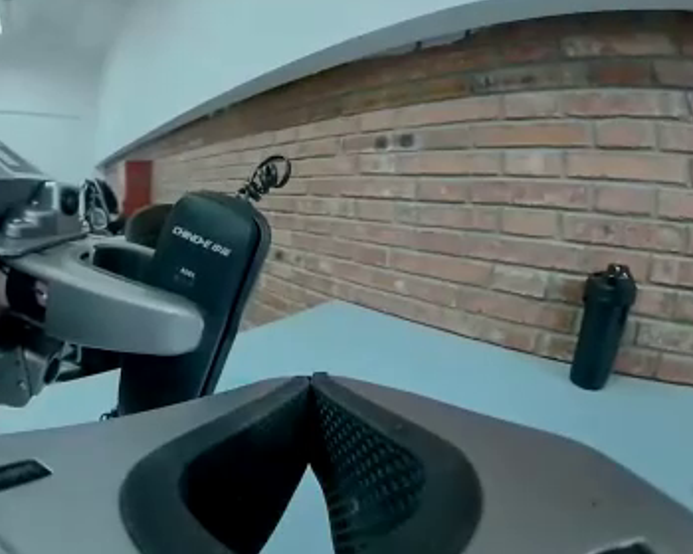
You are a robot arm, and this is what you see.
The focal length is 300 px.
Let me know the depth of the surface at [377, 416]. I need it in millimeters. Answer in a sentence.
The camera is separated from the surface at [377, 416] by 89 mm.
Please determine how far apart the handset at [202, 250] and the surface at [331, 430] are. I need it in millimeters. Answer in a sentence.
As the crow flies, the handset at [202, 250] to the surface at [331, 430] is 101 mm.
